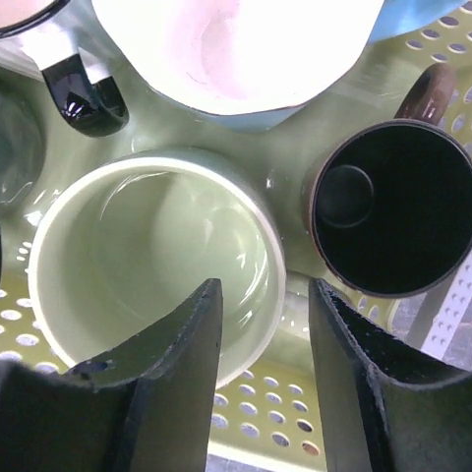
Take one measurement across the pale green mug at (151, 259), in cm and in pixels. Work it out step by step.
Actual span ≈ 8.8 cm
Opposite edges: (32, 242), (284, 279)
Span in pixels = √((284 - 32)² + (279 - 242)²) = 255 px
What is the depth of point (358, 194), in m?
0.235
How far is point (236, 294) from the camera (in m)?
0.239
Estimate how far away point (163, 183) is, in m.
0.228
